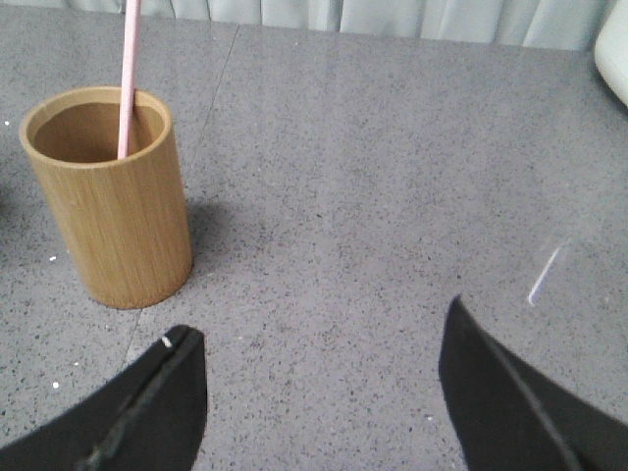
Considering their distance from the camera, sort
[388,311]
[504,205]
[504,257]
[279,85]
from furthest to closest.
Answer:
[279,85]
[504,205]
[504,257]
[388,311]

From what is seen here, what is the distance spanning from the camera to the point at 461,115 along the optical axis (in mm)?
552

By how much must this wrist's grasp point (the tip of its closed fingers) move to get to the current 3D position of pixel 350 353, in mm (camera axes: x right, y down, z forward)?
(25, 58, 218)

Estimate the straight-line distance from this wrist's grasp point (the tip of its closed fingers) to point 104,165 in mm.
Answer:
189

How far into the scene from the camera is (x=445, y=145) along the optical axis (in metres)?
0.51

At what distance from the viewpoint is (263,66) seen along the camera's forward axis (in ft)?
1.97

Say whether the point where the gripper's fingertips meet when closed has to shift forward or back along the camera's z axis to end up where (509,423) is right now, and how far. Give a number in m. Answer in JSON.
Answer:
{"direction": "back", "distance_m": 0.037}

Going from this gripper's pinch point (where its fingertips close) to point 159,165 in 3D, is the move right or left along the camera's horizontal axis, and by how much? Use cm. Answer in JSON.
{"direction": "left", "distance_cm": 9.0}

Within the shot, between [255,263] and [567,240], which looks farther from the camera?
[567,240]

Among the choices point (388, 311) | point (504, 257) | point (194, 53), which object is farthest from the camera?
point (194, 53)

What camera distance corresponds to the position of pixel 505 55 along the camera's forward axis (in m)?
0.66

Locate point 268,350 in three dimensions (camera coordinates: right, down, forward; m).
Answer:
(-0.029, 0.087, 0.332)

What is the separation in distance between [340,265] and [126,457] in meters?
0.32

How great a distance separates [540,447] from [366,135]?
46.3 cm

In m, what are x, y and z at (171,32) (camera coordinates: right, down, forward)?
(-0.185, -0.254, 0.646)

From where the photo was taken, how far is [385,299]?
14.47 inches

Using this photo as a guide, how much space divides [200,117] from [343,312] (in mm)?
281

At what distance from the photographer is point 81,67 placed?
572 millimetres

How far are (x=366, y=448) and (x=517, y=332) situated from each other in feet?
0.48

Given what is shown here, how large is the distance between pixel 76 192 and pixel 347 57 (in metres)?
0.45

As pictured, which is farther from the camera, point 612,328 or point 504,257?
point 504,257

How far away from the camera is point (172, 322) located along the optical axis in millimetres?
342

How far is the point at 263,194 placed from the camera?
44.0cm

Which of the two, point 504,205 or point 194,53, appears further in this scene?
point 194,53

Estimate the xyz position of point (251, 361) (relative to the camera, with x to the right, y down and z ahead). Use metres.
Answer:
(-0.040, 0.092, 0.326)

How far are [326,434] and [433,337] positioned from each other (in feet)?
0.34

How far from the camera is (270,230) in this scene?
0.41 m
